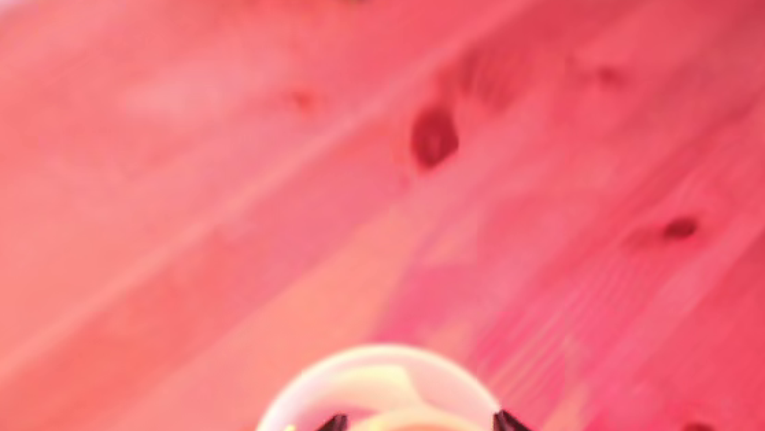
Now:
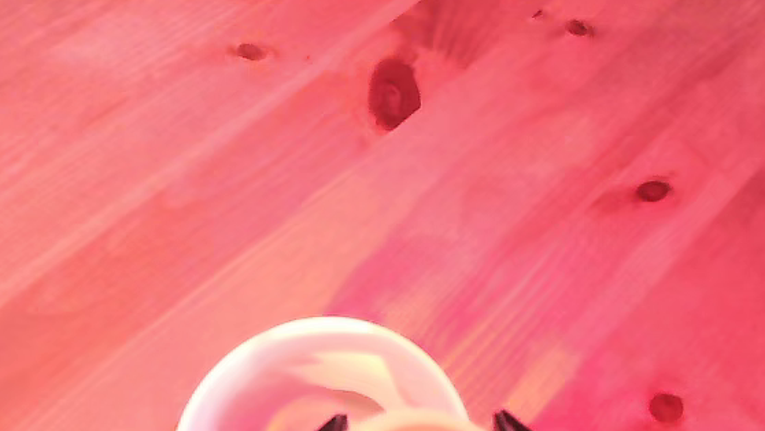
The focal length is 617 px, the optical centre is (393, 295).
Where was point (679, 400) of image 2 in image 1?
[711, 429]
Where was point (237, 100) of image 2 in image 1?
[290, 142]
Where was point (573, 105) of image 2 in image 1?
[604, 146]
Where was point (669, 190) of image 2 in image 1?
[697, 228]
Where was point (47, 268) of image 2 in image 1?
[115, 296]
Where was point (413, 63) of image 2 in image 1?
[452, 109]
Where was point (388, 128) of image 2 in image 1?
[429, 169]
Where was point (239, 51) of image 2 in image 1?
[291, 98]
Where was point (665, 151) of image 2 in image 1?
[693, 190]
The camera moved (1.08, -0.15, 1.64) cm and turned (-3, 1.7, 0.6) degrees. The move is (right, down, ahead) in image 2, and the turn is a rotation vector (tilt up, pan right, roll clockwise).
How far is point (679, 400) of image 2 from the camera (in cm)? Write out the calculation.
Same point in image 1: (711, 429)
Lens distortion: small
Without the rotation = (711, 429) rotated by (3, -1.7, -0.6) degrees = (686, 391)
Disparity in y = 391 - 400 = -9 px, too small to triangulate
Estimated depth ≈ 26.3 cm
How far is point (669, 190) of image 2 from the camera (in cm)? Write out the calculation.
Same point in image 1: (697, 228)
Lens distortion: small
Without the rotation = (697, 228) rotated by (3, -1.7, -0.6) degrees = (676, 193)
Disparity in x = 676 - 669 = 7 px, too small to triangulate
Estimated depth ≈ 30.1 cm
